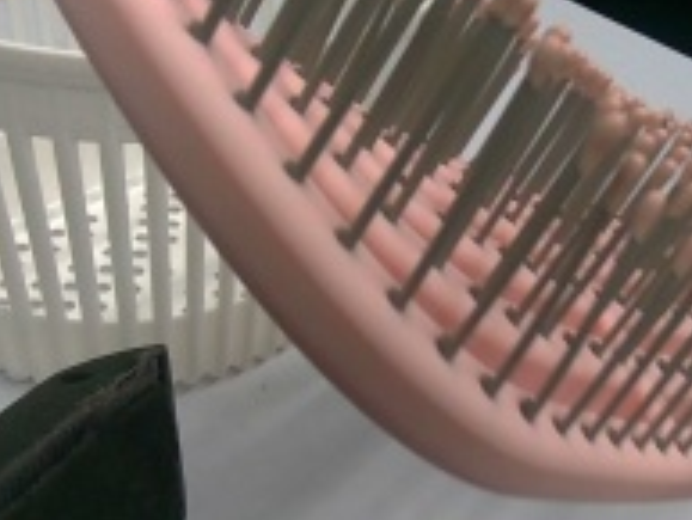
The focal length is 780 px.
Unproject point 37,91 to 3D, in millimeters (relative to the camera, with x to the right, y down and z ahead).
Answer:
(-55, -30, 157)

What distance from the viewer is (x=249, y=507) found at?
0.201 m

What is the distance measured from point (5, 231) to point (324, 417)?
9.4cm

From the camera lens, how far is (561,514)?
20.7 centimetres

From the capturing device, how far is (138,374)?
99 mm

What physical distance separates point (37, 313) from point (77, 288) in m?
0.014

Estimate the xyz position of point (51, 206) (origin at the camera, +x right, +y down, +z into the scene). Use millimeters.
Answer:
(-61, -11, 182)

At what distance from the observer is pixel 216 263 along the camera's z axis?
20.0 cm

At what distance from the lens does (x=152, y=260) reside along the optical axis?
19.0cm

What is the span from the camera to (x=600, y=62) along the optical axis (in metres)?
0.446

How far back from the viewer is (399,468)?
215 millimetres

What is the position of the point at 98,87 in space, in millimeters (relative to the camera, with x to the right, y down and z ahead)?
(-44, -31, 156)

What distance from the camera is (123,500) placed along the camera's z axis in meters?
0.094

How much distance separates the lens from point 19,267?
19.1 cm
